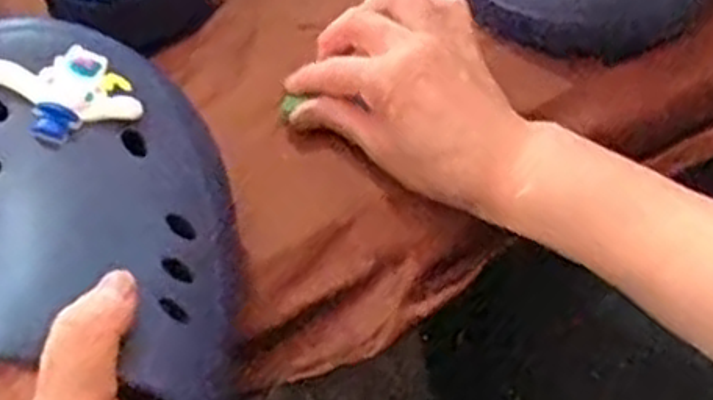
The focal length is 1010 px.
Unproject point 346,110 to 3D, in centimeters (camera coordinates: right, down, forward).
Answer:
(-0.5, -4.4, 49.1)

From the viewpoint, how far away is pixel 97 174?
0.41 metres

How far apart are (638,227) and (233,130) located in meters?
0.22

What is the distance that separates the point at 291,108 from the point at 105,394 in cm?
20.7

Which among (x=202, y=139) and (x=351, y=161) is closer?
(x=202, y=139)

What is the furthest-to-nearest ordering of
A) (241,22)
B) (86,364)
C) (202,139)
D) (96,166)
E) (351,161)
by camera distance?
(241,22) → (351,161) → (202,139) → (96,166) → (86,364)

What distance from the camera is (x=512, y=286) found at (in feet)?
2.01

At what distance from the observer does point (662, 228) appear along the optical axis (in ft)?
1.39

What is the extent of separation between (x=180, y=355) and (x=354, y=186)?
0.497 ft

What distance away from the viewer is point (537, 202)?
44.6cm

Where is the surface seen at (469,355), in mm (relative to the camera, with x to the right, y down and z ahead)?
(69, 94, 613)

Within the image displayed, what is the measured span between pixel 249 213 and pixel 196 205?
3.41 inches

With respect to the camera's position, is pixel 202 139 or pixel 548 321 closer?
pixel 202 139

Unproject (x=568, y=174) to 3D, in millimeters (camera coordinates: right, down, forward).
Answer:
(95, -11, 445)

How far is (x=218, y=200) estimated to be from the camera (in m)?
0.45

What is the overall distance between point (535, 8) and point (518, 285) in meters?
0.17

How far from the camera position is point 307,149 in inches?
20.47

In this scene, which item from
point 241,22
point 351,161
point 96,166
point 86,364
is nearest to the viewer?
point 86,364

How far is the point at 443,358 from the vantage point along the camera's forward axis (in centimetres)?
61.4

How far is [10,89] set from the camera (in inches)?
16.53

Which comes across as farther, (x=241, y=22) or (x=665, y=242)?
(x=241, y=22)

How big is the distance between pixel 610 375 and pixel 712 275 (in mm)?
207

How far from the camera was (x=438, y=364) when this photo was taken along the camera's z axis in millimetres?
614
